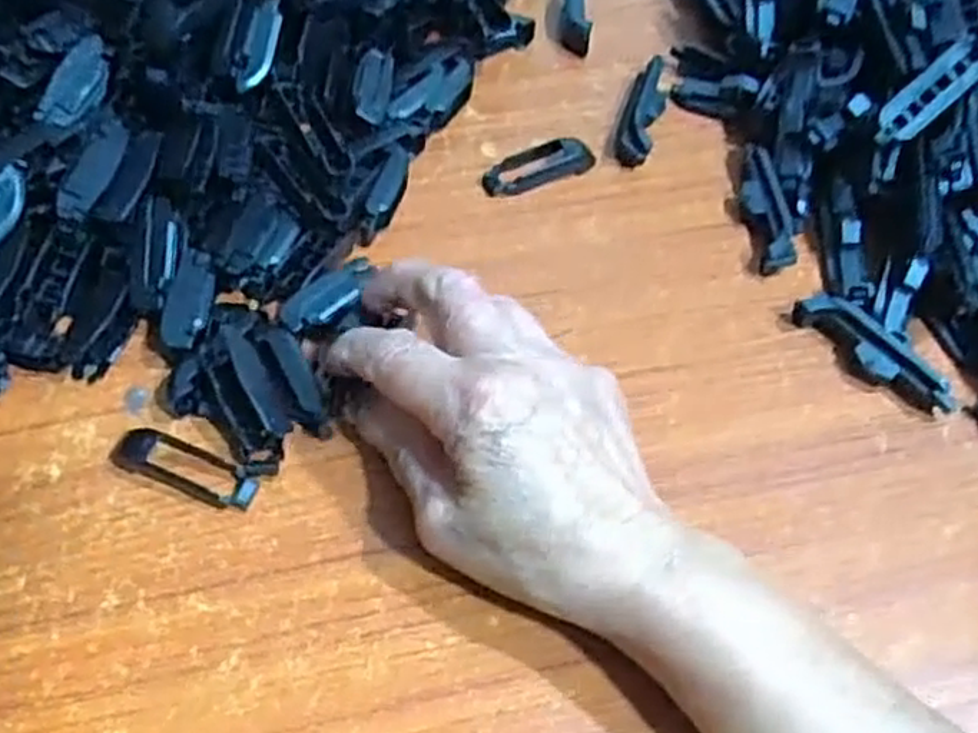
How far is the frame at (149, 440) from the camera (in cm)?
36.6
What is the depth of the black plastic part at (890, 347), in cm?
40.8
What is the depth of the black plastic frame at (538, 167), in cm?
46.1
